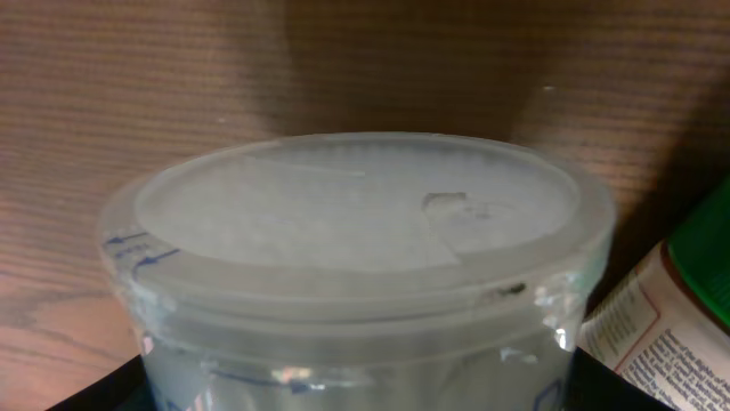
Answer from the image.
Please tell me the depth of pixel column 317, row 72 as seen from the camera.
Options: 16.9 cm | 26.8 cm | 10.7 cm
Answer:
10.7 cm
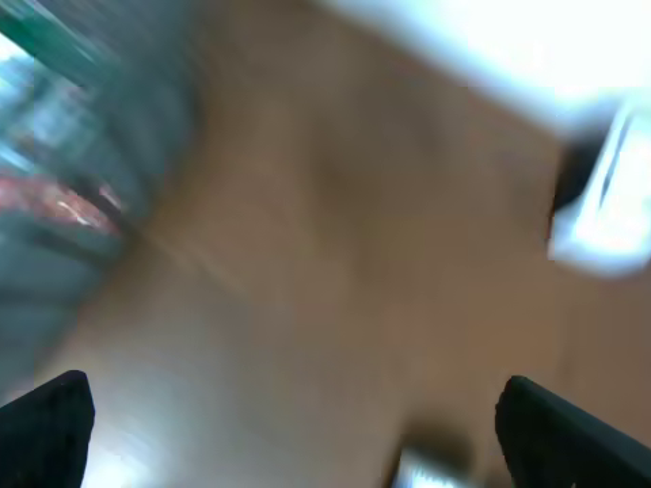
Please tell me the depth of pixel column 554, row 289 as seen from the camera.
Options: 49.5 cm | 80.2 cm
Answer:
49.5 cm
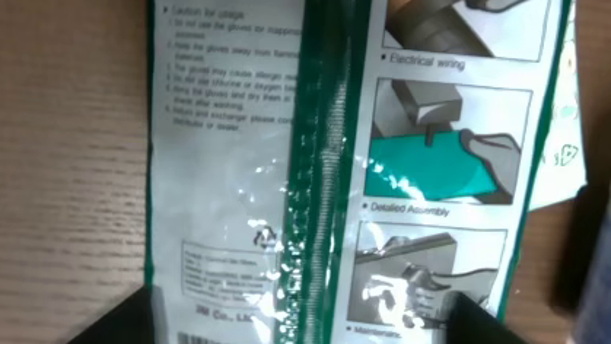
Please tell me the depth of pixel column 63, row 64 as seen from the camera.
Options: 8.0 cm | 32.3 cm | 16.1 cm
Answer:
16.1 cm
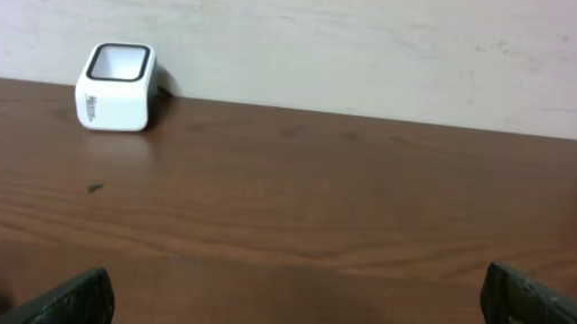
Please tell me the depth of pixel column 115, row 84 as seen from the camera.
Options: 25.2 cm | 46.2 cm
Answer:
46.2 cm
